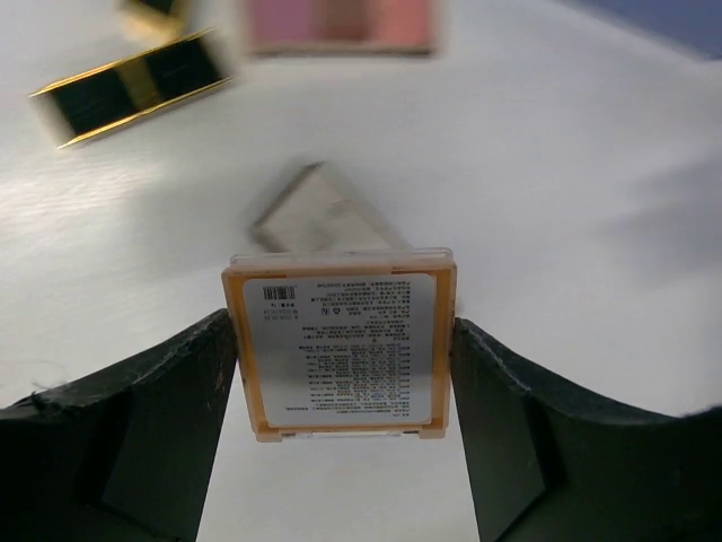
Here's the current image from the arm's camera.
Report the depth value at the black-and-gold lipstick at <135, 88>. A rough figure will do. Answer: 7 inches.
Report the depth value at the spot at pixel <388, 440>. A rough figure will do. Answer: 12 inches.
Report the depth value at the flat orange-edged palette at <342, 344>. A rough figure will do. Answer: 6 inches.
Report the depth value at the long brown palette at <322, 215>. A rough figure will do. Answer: 9 inches.
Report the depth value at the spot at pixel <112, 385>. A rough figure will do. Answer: 3 inches.
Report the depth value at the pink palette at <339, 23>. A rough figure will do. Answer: 9 inches.
